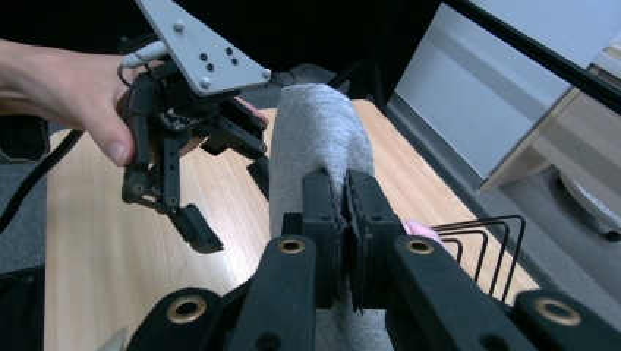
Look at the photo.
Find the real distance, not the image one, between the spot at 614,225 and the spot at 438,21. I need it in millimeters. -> About 1252 millimetres
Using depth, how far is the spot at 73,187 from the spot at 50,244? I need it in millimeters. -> About 85 millimetres
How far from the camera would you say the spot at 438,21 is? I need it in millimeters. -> About 1539 millimetres
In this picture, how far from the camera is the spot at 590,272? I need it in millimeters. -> About 1323 millimetres
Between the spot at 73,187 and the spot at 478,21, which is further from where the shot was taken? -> The spot at 478,21
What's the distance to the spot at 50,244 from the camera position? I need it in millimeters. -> About 358 millimetres
